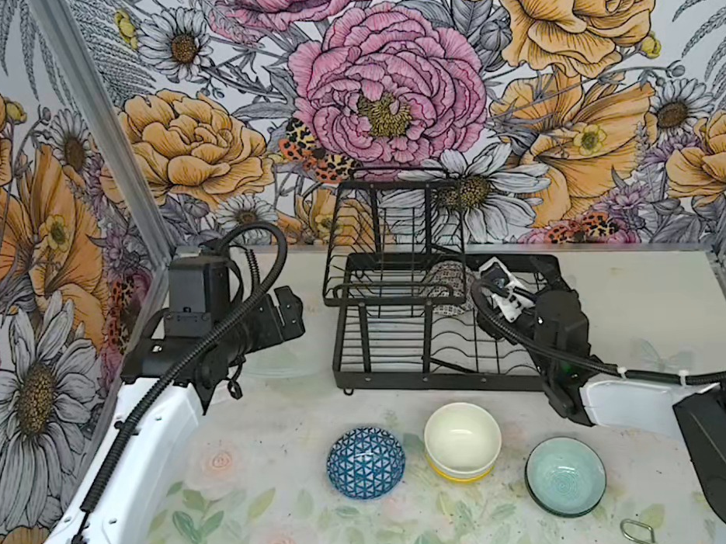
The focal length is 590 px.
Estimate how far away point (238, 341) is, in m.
0.672
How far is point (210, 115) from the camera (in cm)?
104.2
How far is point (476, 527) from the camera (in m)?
0.871
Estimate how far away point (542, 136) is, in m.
1.077
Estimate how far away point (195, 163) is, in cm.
111.7
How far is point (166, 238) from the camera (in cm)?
124.7
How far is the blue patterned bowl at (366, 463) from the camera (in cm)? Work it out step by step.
True span ~ 11.2 cm
Edge pixels: (349, 497), (383, 429)
Span in the image = sqrt((383 - 349)**2 + (497 - 429)**2) = 76 px
Distance = focal length * true span / span in the image = 590 * 11.2 / 76 = 86.9 cm
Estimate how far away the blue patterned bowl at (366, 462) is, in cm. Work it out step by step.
True span ~ 11.8 cm
Edge pixels: (331, 445), (401, 480)
Span in the image = sqrt((401 - 331)**2 + (480 - 445)**2) = 78 px
Distance = focal length * true span / span in the image = 590 * 11.8 / 78 = 89.3 cm
